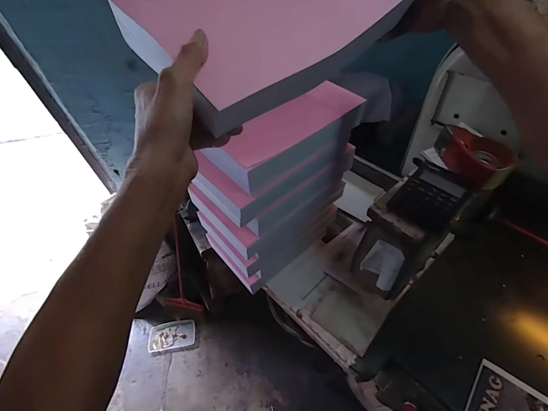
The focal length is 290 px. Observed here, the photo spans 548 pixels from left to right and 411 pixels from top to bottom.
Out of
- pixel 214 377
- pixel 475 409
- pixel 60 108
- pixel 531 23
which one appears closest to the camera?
pixel 531 23

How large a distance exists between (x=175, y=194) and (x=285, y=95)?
183 mm

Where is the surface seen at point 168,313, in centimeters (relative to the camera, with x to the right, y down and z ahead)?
(-62.2, 63.4, 170.6)

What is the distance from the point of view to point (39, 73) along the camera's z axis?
3.742ft

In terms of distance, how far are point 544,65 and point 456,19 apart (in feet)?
0.325

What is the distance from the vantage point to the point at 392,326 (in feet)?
2.248

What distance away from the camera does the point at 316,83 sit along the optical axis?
356 millimetres

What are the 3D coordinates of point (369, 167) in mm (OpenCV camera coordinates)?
(302, -120, 914)

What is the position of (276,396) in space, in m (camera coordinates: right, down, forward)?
(0.013, 0.917, 1.390)

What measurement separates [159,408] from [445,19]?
177.1 cm

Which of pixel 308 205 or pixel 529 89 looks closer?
pixel 529 89

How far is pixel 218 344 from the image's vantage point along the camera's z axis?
1.578 m

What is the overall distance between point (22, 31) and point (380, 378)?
1.580 meters

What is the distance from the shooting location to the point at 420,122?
0.764 meters

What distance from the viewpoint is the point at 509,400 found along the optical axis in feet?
1.922

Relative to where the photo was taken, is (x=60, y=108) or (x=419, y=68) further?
(x=60, y=108)

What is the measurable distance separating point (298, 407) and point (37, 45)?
1.861 m

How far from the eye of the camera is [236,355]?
152.9 cm

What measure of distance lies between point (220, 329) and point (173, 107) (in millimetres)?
1595

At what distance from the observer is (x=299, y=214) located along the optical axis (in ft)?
2.145

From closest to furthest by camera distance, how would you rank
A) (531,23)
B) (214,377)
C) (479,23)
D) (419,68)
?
(531,23)
(479,23)
(419,68)
(214,377)

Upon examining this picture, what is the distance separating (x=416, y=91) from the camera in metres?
1.181

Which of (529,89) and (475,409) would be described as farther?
(475,409)
